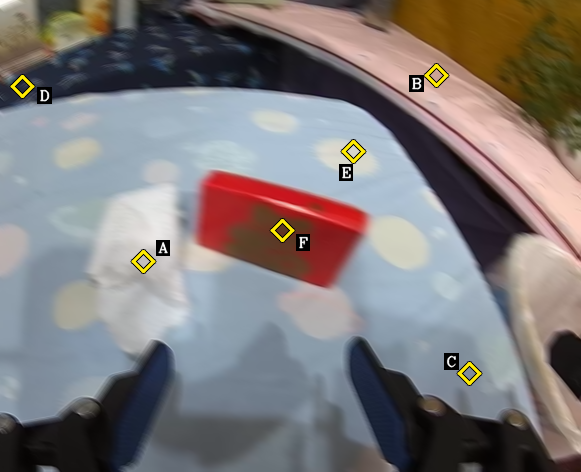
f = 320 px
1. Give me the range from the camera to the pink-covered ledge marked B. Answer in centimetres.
57.3
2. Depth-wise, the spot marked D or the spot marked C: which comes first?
spot marked C
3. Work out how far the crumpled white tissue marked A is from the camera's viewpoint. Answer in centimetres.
15.8
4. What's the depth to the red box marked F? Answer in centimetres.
17.2
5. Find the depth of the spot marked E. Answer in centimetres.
31.2
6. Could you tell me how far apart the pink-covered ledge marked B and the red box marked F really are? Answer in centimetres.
62.6
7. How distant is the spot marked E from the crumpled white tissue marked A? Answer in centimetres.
23.4
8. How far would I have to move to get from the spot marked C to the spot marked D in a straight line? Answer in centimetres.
73.8
